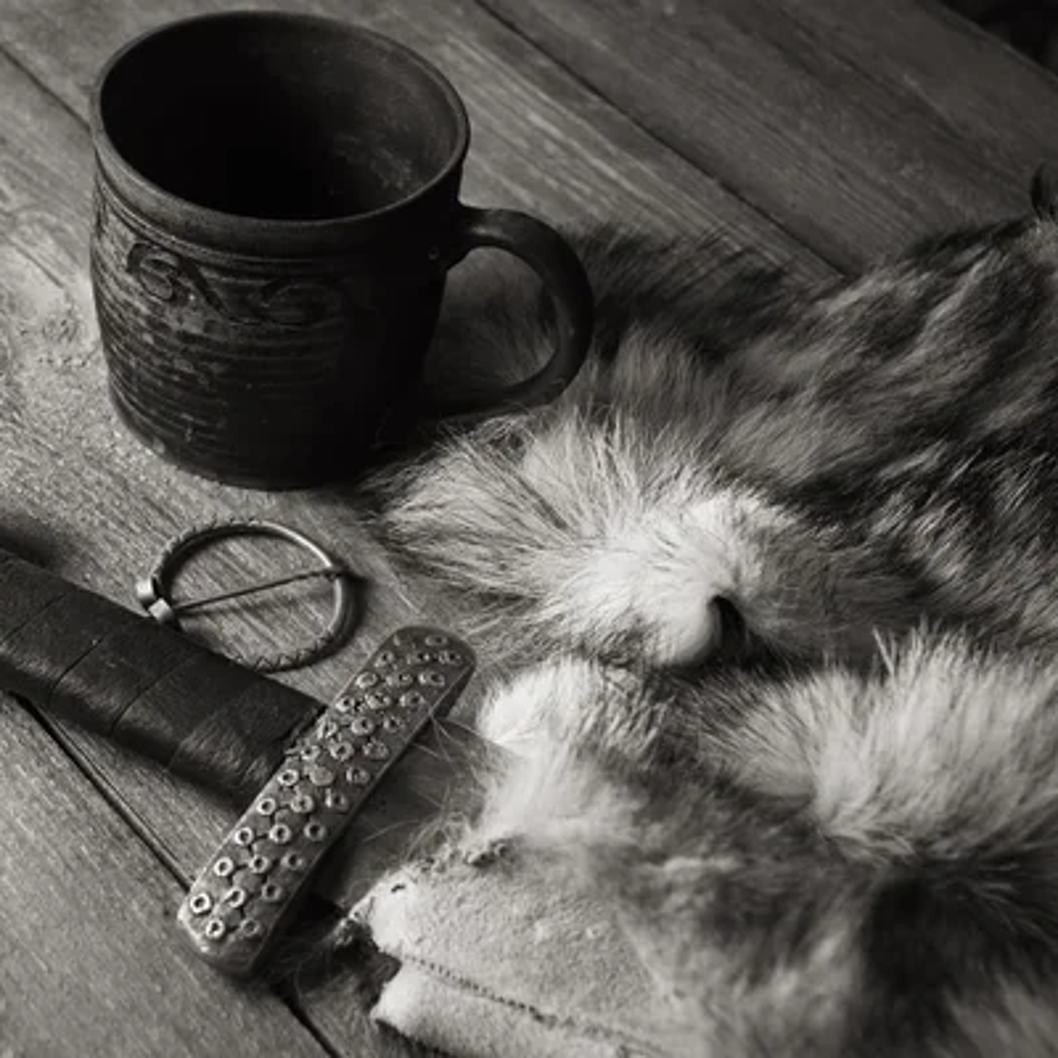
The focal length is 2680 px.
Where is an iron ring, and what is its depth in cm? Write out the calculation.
Pixel: (252, 527)
Endpoints: (152, 567), (353, 612)
Size in pixels = √((353 − 152)² + (612 − 567)²) = 206 px
Real size ≈ 5.0 cm
Distance = focal length × real size / size in pixels = 2680 × 5.0 / 206 = 65.0 cm
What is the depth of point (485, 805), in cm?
57.2
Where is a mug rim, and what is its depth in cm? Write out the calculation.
Pixel: (276, 223)
Endpoints: (91, 138), (469, 128)
Size in pixels = √((469 − 91)² + (138 − 128)²) = 378 px
Real size ≈ 8.6 cm
Distance = focal length × real size / size in pixels = 2680 × 8.6 / 378 = 61.0 cm
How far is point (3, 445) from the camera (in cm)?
68.7
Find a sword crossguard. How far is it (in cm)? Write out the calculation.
Pixel: (318, 797)
Endpoints: (199, 953), (443, 633)
Size in pixels = √((443 − 199)² + (953 − 633)²) = 402 px
Real size ≈ 8.7 cm
Distance = focal length × real size / size in pixels = 2680 × 8.7 / 402 = 58.0 cm
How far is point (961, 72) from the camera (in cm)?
83.1
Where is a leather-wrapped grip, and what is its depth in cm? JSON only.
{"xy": [99, 665], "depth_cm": 60.5}
